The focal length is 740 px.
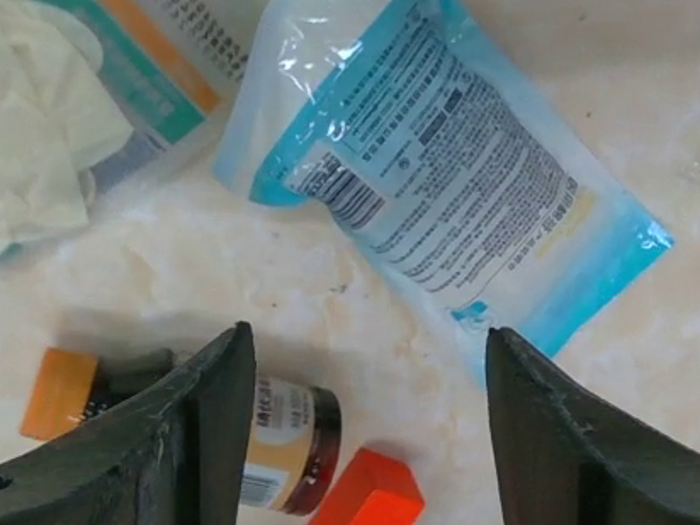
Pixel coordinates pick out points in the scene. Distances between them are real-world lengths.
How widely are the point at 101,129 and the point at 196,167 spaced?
0.110ft

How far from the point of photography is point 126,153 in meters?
0.226

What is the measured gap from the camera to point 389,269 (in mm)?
255

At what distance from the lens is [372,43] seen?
8.66 inches

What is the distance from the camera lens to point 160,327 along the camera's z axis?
26.1 cm

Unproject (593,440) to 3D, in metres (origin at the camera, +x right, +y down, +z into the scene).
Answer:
(0.030, 0.022, 0.090)

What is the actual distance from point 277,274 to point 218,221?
29mm

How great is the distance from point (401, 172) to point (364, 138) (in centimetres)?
1.7

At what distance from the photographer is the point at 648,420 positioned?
0.330m

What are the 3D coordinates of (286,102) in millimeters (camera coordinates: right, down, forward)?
(-19, -48, 222)

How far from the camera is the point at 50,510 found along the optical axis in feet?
0.212

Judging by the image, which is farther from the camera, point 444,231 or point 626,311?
point 626,311

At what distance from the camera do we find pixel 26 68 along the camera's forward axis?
0.668ft

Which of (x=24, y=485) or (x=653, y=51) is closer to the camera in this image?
(x=24, y=485)

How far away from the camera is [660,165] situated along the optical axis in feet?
0.910

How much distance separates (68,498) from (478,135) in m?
0.194

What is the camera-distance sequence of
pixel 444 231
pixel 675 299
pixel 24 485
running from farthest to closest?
pixel 675 299, pixel 444 231, pixel 24 485

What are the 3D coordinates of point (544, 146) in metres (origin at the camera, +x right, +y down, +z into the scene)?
(0.070, -0.041, 0.259)

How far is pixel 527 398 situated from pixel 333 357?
179 millimetres

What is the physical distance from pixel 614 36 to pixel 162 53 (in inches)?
6.06

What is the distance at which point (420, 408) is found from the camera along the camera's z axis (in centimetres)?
29.9

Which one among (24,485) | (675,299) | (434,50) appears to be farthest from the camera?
(675,299)

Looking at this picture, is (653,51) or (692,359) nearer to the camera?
(653,51)
